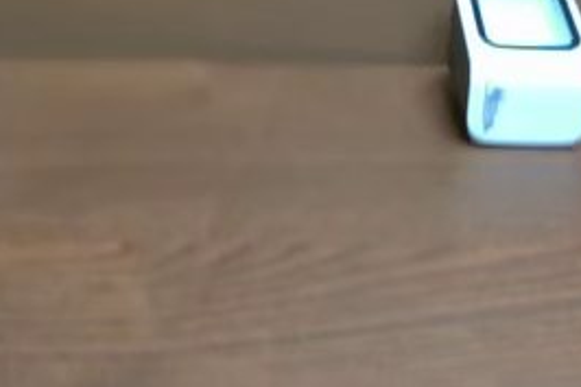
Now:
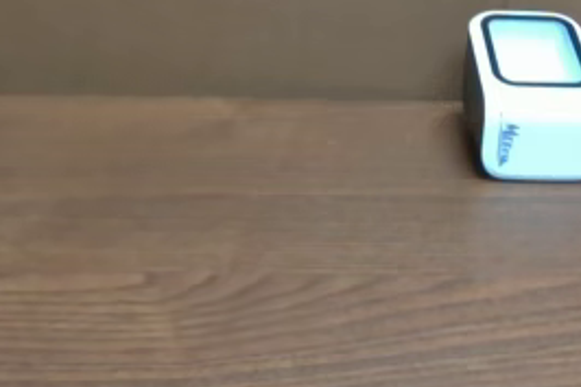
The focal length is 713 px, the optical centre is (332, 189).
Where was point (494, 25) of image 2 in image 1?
out of view
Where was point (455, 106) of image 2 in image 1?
[440, 69]
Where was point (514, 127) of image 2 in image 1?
[500, 91]
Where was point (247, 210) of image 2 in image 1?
[227, 177]
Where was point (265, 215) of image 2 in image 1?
[245, 182]
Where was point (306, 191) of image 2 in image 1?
[287, 157]
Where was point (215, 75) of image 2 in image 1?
[193, 38]
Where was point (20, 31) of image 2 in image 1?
out of view
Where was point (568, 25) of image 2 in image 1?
out of view
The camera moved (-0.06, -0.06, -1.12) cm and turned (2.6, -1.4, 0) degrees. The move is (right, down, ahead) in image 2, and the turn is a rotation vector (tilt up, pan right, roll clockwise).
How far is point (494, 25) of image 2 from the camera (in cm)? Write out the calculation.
Same point in image 1: out of view, so can't triangulate
Estimated depth ≈ 53.7 cm
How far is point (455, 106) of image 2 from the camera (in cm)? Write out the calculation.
Same point in image 1: (440, 69)
Lens distortion: small
Without the rotation = (440, 69) rotated by (-2.6, 1.4, 0) degrees = (457, 102)
Shift in y = 102 - 106 = -4 px, too small to triangulate
Estimated depth ≈ 62.2 cm
